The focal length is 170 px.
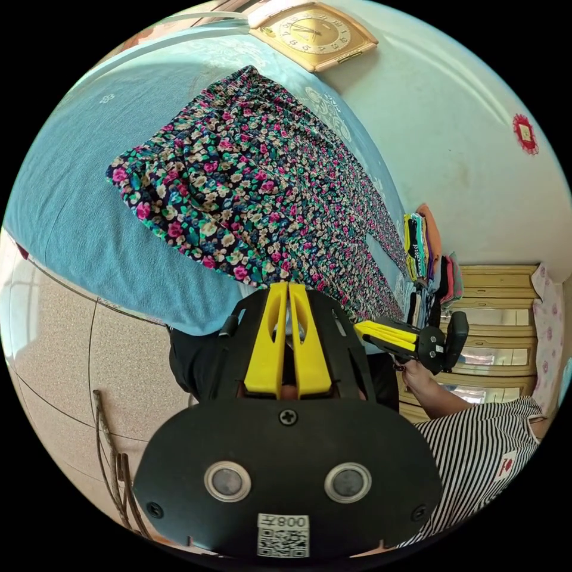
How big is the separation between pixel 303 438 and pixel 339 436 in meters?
0.012

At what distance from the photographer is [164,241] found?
12.5 centimetres

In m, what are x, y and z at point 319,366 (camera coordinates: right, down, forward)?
(0.013, 0.033, 0.069)

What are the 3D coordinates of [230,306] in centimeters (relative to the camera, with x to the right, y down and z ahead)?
(-6.5, 1.7, 17.8)

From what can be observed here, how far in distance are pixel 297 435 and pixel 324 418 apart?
0.011m

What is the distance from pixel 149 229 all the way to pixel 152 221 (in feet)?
0.046

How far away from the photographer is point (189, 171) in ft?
0.413

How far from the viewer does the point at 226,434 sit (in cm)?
4.0

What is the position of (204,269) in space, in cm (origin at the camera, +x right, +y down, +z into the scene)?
(-8.6, -2.2, 15.4)

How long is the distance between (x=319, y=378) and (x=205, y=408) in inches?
1.83

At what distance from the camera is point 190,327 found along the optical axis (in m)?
0.171

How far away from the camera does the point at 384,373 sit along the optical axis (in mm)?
496

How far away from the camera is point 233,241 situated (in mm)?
152

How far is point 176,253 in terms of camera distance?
134 mm

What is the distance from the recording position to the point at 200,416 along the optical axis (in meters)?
0.044

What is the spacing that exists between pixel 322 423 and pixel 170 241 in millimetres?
163

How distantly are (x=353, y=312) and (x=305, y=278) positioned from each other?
17.0 cm

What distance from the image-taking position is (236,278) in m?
0.163
